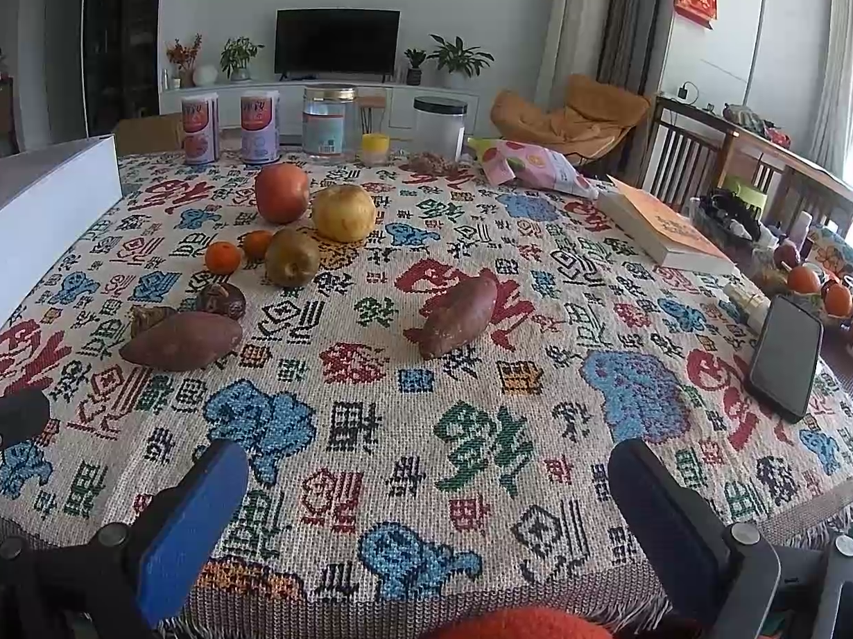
Find the true width of the sweet potato at (x=462, y=315). -> about 0.036 metres
